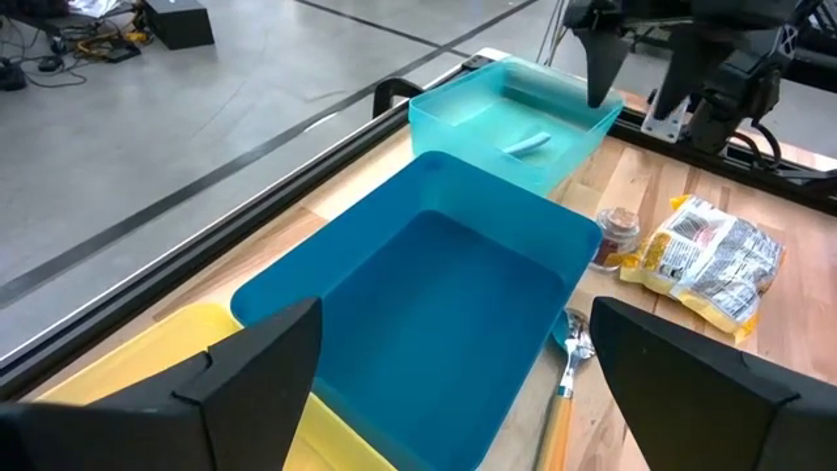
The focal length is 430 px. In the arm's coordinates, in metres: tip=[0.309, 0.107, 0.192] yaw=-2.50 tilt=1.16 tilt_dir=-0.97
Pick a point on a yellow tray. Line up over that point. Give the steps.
Yellow tray: pixel (327, 446)
Where the gripper would land: below the image
Error right in the image ≈ -0.051 m
Error up in the image ≈ 0.032 m
Image right, in the arm's axes = (cos(yaw), sin(yaw)) = (cos(-2.50), sin(-2.50)) = (-0.801, -0.598)
Image up, in the arm's axes = (-sin(yaw), cos(yaw)) = (0.598, -0.801)
Move = error right · image right + error up · image up = -0.051 · (-0.801, -0.598) + 0.032 · (0.598, -0.801) = (0.060, 0.005) m
Target = tip + move = (0.309, 0.107) + (0.060, 0.005) = (0.369, 0.112) m
Distance to move = √(0.060² + 0.005²) = 0.060 m
Lined up to begin with (within 0.02 m)? 0.060 ≥ 0.02, so no
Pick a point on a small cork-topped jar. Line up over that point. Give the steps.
Small cork-topped jar: pixel (617, 220)
Where the gripper would land: below the image
Error right in the image ≈ 0.187 m
Error up in the image ≈ 0.231 m
Image right, in the arm's axes = (cos(yaw), sin(yaw)) = (cos(-2.50), sin(-2.50)) = (-0.801, -0.598)
Image up, in the arm's axes = (-sin(yaw), cos(yaw)) = (0.598, -0.801)
Move = error right · image right + error up · image up = 0.187 · (-0.801, -0.598) + 0.231 · (0.598, -0.801) = (-0.012, -0.297) m
Target = tip + move = (0.309, 0.107) + (-0.012, -0.297) = (0.297, -0.190) m
Distance to move = √((-0.012)² + (-0.297)²) = 0.297 m
Lined up to begin with (within 0.02 m)? 0.297 ≥ 0.02, so no
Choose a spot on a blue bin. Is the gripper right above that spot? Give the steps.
Blue bin: pixel (442, 268)
Where the gripper would land: below the image
Error right in the image ≈ 0.028 m
Error up in the image ≈ 0.208 m
Image right, in the arm's axes = (cos(yaw), sin(yaw)) = (cos(-2.50), sin(-2.50)) = (-0.801, -0.598)
Image up, in the arm's axes = (-sin(yaw), cos(yaw)) = (0.598, -0.801)
Move = error right · image right + error up · image up = 0.028 · (-0.801, -0.598) + 0.208 · (0.598, -0.801) = (0.102, -0.183) m
Target = tip + move = (0.309, 0.107) + (0.102, -0.183) = (0.411, -0.076) m
Distance to move = √(0.102² + (-0.183)²) = 0.210 m
Lined up (within 0.02 m)? 0.210 ≥ 0.02, so no
